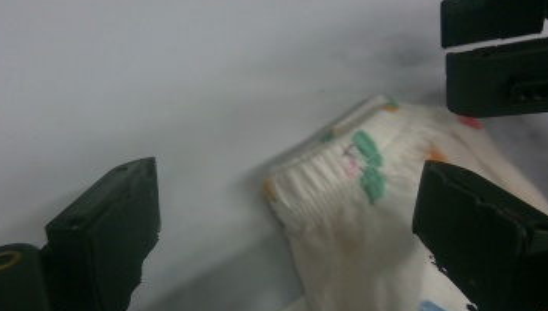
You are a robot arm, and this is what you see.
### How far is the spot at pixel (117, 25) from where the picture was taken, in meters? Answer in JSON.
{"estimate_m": 0.158}

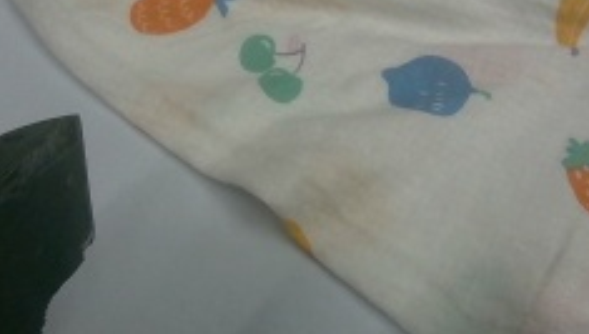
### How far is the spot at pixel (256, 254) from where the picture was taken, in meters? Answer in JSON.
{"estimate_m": 0.144}

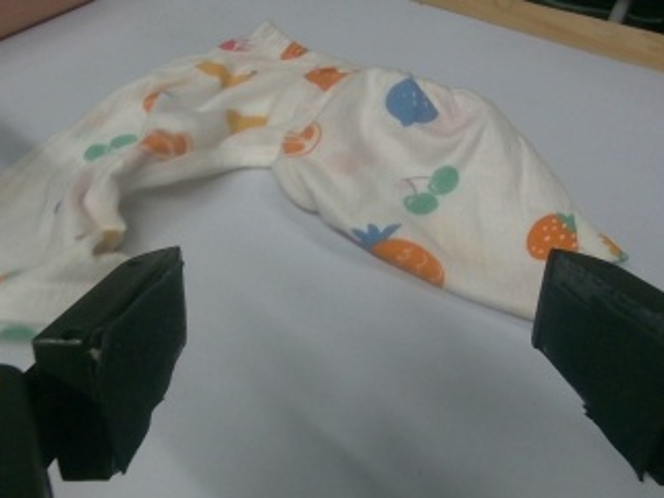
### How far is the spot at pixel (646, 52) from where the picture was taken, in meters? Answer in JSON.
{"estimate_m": 0.352}

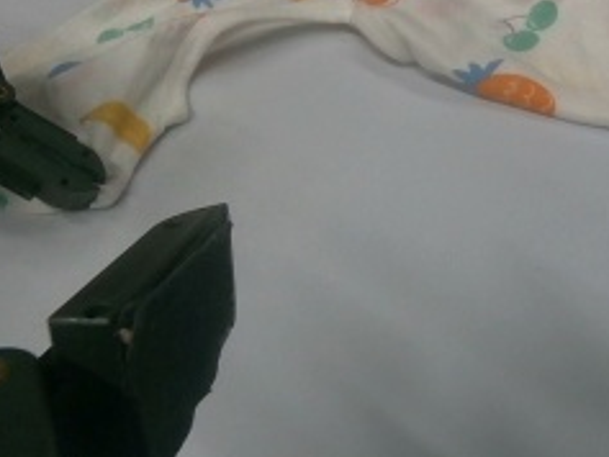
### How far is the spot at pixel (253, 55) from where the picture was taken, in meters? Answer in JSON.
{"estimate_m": 0.283}

